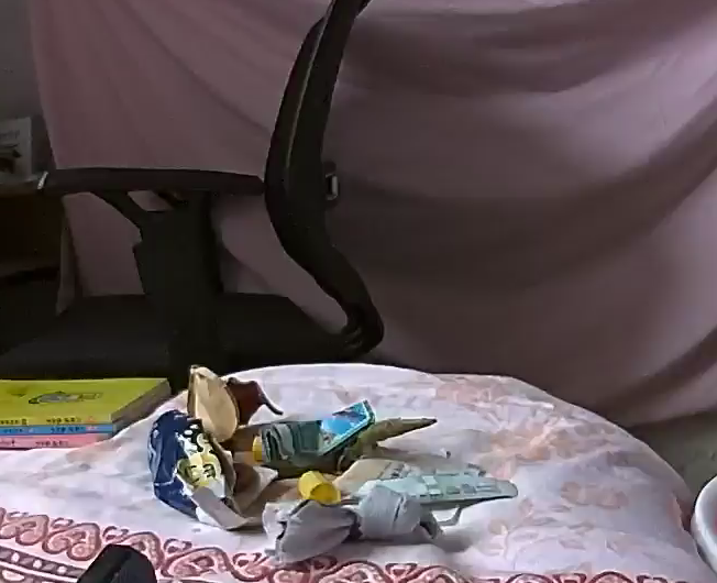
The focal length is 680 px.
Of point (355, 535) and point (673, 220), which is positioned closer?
point (355, 535)

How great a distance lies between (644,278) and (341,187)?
571mm

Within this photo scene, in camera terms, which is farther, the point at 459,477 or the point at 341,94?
the point at 341,94

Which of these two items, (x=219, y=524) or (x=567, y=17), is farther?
(x=567, y=17)

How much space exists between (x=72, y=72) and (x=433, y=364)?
0.904 m

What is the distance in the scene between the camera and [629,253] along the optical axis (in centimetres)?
115.9

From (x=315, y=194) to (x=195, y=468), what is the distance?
1.685ft

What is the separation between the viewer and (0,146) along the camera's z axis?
3.953ft

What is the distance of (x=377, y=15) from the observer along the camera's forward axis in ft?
3.727

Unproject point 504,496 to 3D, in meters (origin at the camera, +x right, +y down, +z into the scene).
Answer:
(0.072, 0.102, 0.322)

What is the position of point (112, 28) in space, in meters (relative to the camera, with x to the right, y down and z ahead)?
(-0.487, -0.519, 1.197)

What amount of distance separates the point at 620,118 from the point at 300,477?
1002 mm

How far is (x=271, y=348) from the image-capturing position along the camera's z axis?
782 mm

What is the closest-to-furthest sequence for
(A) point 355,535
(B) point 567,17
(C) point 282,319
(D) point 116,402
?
(A) point 355,535, (D) point 116,402, (C) point 282,319, (B) point 567,17

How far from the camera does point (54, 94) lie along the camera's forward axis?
3.899 ft

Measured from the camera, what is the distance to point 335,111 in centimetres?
119.2

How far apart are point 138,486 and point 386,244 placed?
2.938 feet

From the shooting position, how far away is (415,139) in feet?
3.856

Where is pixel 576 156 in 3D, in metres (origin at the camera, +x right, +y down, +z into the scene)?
(0.380, -0.244, 1.139)

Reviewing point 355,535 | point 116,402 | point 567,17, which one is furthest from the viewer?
point 567,17

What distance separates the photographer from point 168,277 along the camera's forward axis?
0.671 meters

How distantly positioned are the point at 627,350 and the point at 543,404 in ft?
2.642

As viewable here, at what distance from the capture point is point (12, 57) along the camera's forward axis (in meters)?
1.266
